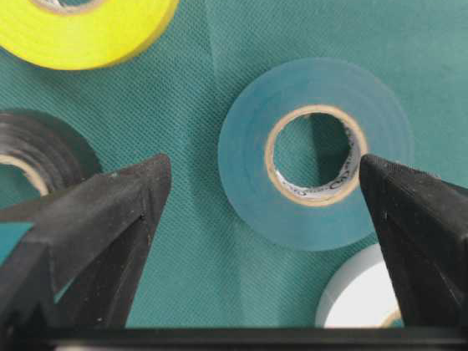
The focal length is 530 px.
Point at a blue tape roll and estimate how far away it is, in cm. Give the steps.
Position in the image: (311, 219)
Edges: (265, 235), (358, 68)
Apparent size = sqrt((358 - 265)^2 + (235 - 68)^2) = 191 px
Real size ≈ 7.5 cm
Distance = focal length * real size / apparent size = 530 * 7.5 / 191 = 20.8 cm
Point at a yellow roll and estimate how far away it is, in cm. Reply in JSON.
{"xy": [101, 33], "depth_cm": 18.9}
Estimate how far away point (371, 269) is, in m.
0.205
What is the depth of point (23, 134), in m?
0.193
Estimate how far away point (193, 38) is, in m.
0.209
